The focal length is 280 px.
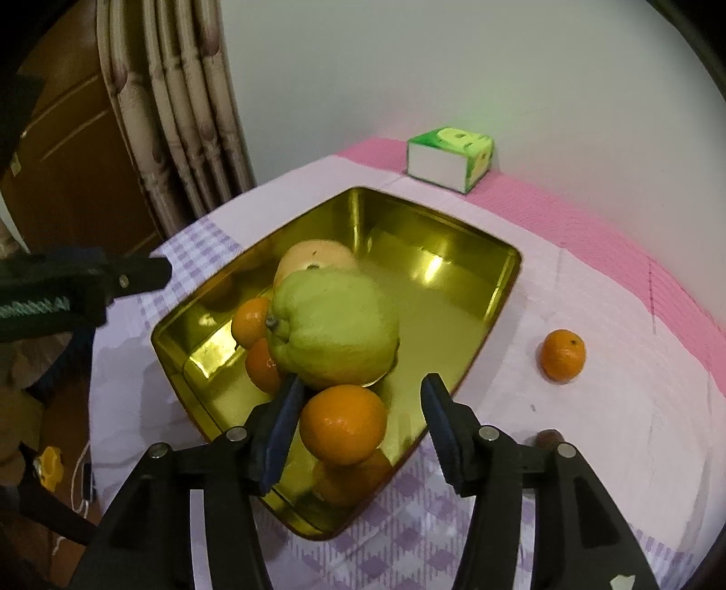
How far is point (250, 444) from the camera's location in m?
0.07

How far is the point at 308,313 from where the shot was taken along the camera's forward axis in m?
0.12

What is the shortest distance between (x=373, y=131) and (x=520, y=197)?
0.35 metres

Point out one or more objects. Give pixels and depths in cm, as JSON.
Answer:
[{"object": "orange", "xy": [343, 422], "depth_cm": 10.2}, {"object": "big green fruit", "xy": [334, 327], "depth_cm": 11.7}, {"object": "pale tan round fruit", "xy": [313, 254], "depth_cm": 19.4}, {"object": "gold metal tray", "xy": [436, 220], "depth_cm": 23.0}]

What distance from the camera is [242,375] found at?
0.19 metres

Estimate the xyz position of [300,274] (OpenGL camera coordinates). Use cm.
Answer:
(-2.9, 1.6, -13.3)

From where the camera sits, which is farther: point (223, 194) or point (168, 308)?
point (223, 194)

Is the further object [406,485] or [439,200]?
[439,200]

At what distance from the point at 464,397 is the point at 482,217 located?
23.1 centimetres

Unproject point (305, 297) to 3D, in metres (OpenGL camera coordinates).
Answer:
(-0.025, 0.005, -0.123)

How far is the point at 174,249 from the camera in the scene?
0.30 m

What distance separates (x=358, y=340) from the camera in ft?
0.39

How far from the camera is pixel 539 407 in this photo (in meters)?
0.16

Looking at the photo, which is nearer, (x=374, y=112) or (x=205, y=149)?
(x=374, y=112)

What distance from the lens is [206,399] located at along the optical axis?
17.6 cm

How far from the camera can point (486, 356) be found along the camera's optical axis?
0.626ft

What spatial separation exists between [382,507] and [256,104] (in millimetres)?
1026

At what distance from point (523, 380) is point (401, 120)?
19.79 inches
